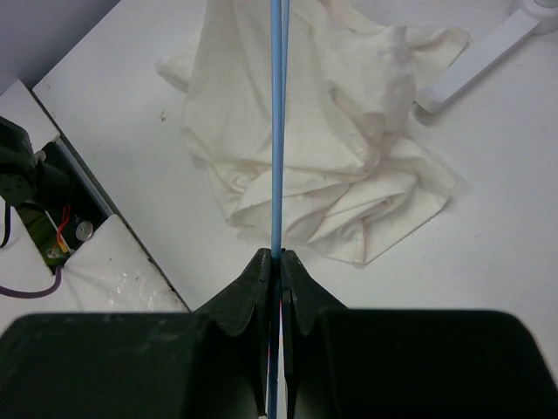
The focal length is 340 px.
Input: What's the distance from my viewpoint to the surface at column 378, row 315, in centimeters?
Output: 3.3 cm
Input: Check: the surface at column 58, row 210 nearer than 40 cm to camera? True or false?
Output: False
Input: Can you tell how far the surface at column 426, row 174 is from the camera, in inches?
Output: 14.9 in
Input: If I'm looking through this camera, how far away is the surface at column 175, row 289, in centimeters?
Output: 43.5 cm
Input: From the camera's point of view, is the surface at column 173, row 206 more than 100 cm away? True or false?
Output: False
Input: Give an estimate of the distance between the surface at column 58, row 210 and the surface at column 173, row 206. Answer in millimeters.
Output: 190 mm
